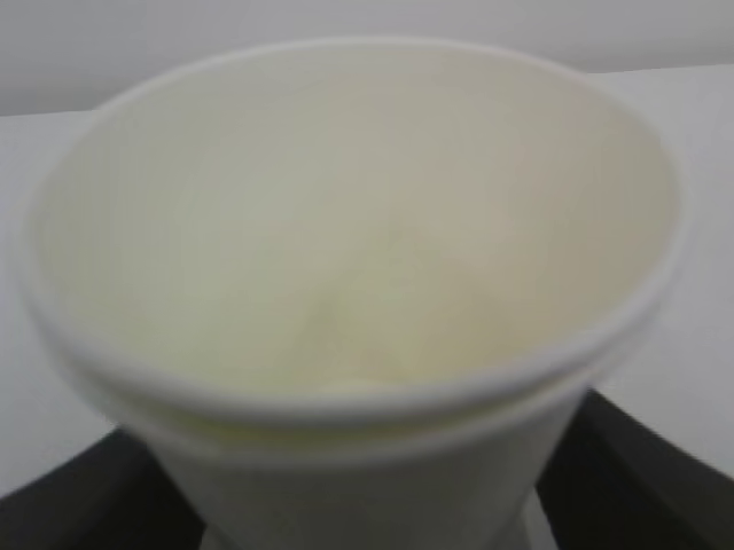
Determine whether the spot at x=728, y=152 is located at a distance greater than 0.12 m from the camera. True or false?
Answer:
true
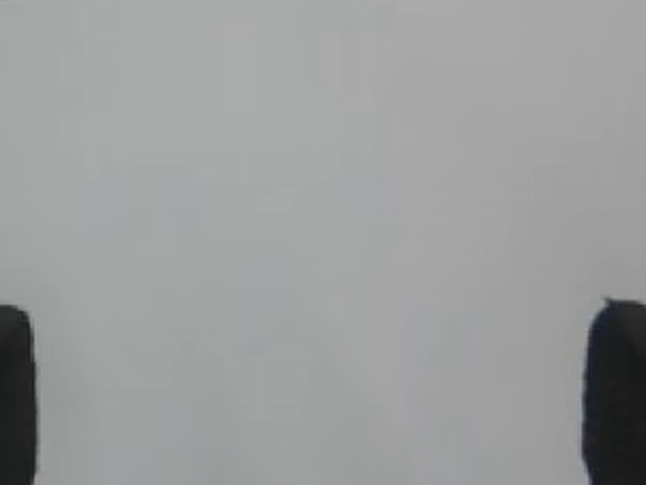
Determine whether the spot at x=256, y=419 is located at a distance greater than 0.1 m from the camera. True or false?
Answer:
true
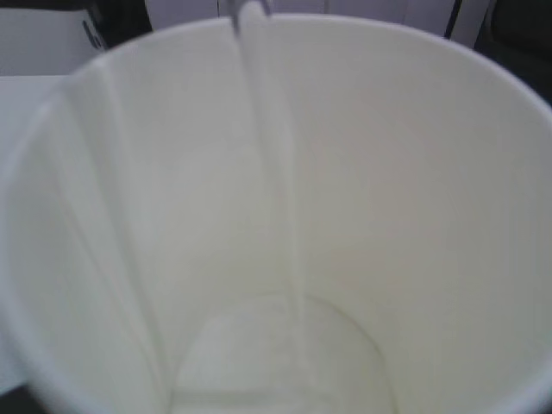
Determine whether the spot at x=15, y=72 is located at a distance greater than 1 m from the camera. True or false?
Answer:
false
